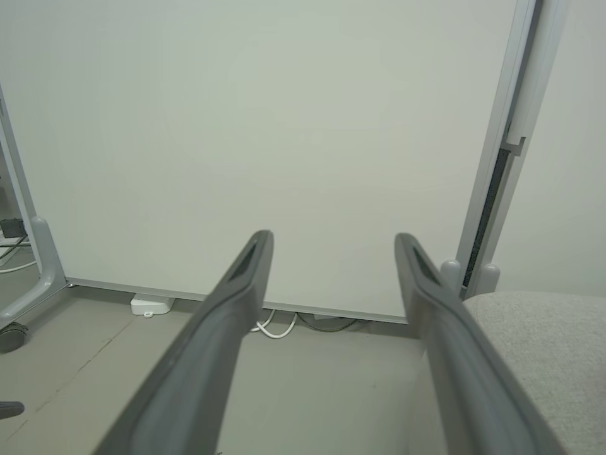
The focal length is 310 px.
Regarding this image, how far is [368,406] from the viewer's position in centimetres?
59.2

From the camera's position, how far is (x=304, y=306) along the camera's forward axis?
0.746m

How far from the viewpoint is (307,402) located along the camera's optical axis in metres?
0.606

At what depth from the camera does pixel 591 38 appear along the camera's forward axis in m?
0.418

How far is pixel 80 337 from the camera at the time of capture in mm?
766

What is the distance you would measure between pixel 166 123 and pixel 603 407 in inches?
28.64

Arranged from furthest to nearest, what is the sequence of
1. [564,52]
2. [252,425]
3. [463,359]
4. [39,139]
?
[39,139], [252,425], [564,52], [463,359]

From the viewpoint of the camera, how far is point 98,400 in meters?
0.614

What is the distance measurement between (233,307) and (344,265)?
24.08 inches

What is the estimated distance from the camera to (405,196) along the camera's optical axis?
58.9 cm

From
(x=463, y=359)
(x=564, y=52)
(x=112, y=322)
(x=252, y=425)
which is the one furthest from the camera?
(x=112, y=322)

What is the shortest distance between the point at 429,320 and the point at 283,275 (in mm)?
655

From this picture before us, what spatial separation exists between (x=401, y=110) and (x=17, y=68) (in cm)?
75.2

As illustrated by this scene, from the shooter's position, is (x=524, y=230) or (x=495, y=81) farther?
(x=524, y=230)

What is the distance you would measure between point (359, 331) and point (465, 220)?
0.380 m

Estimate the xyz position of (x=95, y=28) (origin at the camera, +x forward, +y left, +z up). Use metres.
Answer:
(0.574, 0.374, 0.357)

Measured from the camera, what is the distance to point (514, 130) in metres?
0.505

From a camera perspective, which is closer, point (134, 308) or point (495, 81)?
point (495, 81)

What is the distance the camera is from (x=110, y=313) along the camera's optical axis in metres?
0.841

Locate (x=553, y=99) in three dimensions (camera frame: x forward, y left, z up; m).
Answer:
(0.466, -0.420, 0.216)

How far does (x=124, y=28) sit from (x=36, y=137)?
32.3cm

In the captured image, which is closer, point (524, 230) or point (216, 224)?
point (524, 230)

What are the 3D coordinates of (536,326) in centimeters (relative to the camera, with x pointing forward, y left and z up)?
(29.2, -24.1, -10.3)
